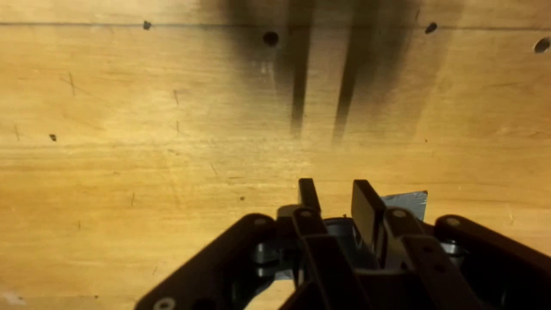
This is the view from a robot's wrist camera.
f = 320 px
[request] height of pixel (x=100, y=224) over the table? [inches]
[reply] 0.0 inches
